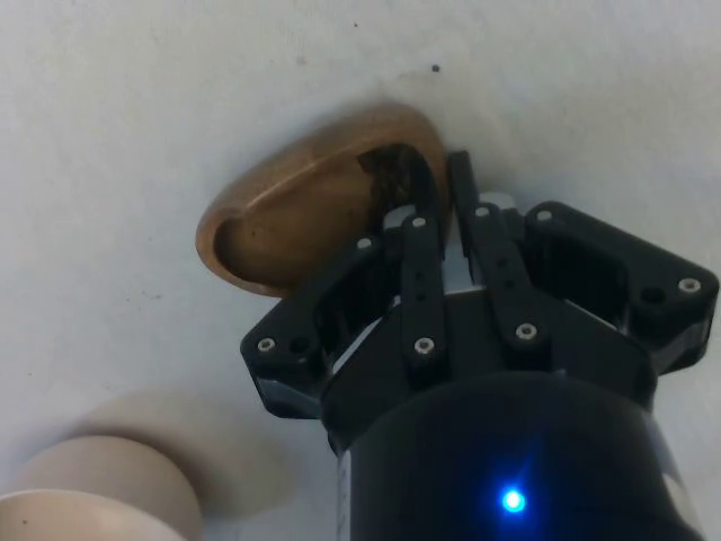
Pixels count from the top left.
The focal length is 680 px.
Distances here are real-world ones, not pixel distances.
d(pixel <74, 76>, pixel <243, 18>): 69 mm.
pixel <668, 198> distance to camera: 273 mm.
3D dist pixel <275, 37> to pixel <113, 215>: 109 mm.
